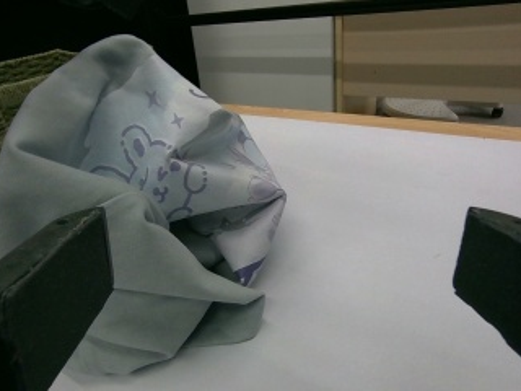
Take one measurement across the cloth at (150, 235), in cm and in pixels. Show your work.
Actual size ~ 17.7 cm
Opposite edges: (39, 85), (230, 343)
Apparent size = sqrt((230 - 39)**2 + (343 - 85)**2) = 321 px
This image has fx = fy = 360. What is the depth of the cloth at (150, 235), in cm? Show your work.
Distance = focal length * actual size / apparent size = 360 * 17.7 / 321 = 19.9 cm
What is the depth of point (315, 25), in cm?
146.7
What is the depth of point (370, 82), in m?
1.492
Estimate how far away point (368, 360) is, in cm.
18.7
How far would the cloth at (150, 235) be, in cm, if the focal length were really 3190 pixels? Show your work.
Distance = focal length * actual size / apparent size = 3190 * 17.7 / 321 = 175.9 cm
